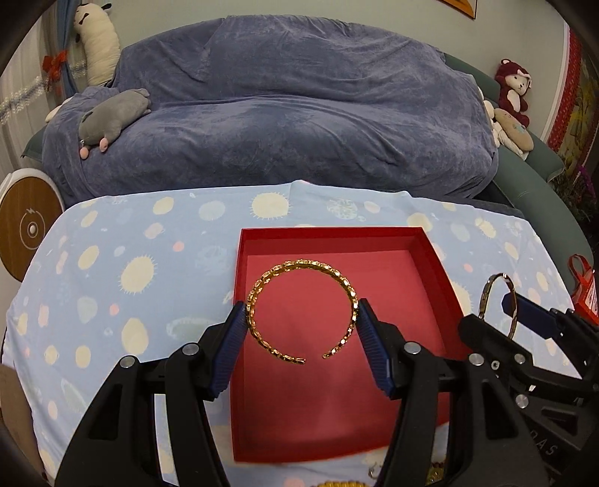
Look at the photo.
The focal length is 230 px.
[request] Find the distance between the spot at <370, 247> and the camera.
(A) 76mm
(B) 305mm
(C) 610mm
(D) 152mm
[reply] B
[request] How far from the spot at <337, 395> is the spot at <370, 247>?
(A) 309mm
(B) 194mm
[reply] B
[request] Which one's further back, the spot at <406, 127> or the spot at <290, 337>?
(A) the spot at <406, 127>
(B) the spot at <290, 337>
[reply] A
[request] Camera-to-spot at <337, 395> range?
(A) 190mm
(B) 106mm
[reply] A
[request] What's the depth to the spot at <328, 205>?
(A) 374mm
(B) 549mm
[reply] A
